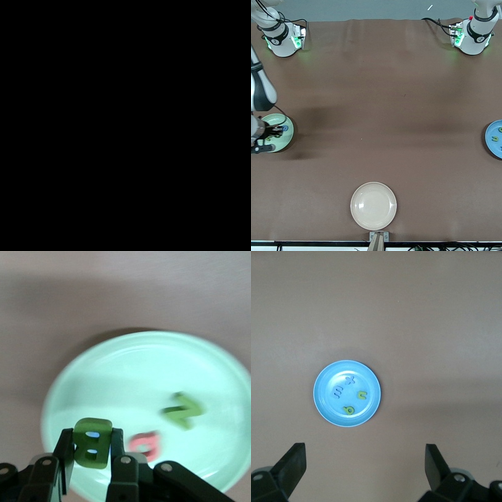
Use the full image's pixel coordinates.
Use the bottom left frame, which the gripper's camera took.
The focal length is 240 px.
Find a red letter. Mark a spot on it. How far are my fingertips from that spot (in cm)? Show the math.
Where the fingertips would meet: at (91, 441), depth ≈ 16.4 cm
Red letter: at (145, 444), depth ≈ 24.4 cm
Ahead = object depth − fingertip depth = 24.4 − 16.4 = 8.0 cm
Right of the fingertips ≈ 5.0 cm
Down from the fingertips ≈ 3.3 cm
Total distance = √(ahead² + right² + down²) = √(8.0² + 5.0² + 3.3²) = 10.0 cm
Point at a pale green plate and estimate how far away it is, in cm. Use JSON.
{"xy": [230, 384], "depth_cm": 21.6}
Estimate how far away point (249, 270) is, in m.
0.197
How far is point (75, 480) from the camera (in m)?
0.247
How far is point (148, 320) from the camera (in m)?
0.214
